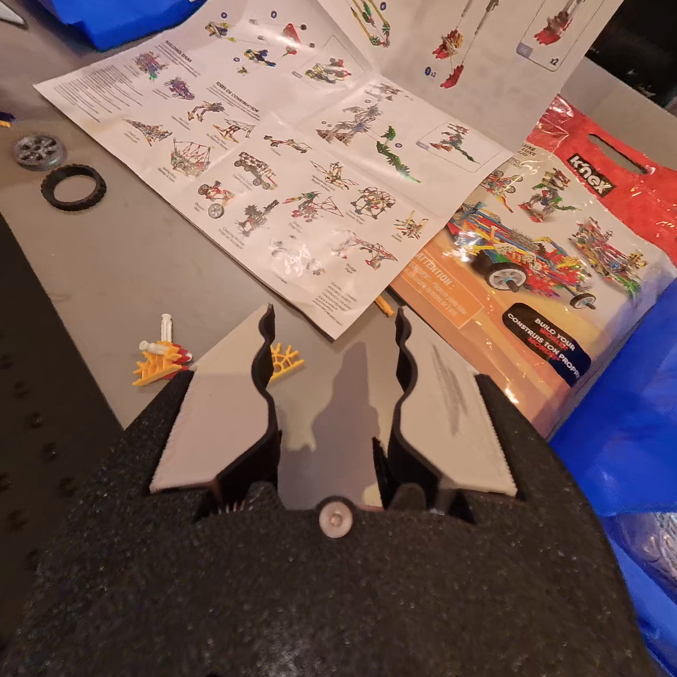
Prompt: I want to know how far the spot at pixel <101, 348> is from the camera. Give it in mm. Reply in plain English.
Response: The spot at pixel <101, 348> is at a depth of 197 mm.

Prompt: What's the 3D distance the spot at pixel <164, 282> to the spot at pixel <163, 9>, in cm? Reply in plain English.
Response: The distance of the spot at pixel <164, 282> from the spot at pixel <163, 9> is about 33.3 cm.

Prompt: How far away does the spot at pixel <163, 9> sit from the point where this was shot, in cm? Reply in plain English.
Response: The range from the camera to the spot at pixel <163, 9> is 31.0 cm.

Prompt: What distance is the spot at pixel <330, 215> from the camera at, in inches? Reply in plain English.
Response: The spot at pixel <330, 215> is at a depth of 9.4 in.

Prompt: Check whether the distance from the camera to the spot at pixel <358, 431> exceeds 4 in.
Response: yes

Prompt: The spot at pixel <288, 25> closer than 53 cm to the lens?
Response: yes

